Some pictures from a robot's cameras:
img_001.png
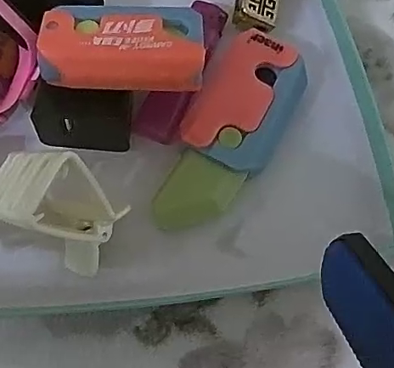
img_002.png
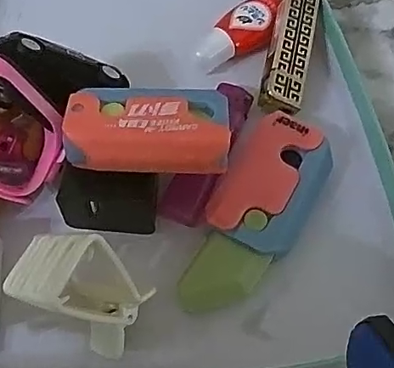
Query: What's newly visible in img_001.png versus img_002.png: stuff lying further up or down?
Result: Down.
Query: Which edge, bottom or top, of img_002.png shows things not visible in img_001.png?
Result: Top.
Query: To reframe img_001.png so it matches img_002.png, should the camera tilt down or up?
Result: Up.
